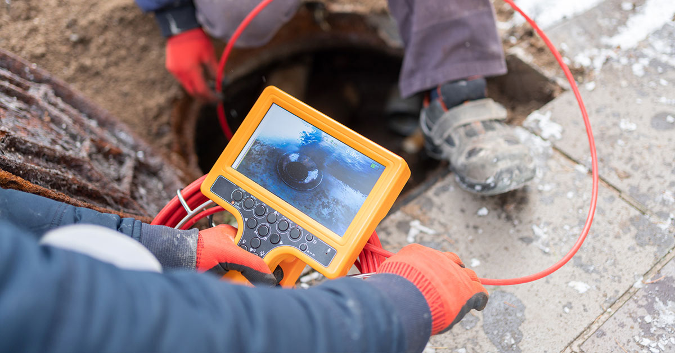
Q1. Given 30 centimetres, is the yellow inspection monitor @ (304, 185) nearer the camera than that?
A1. nope

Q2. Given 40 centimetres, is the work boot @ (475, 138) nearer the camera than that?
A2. nope

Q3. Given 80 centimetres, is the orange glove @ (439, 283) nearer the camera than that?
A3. yep

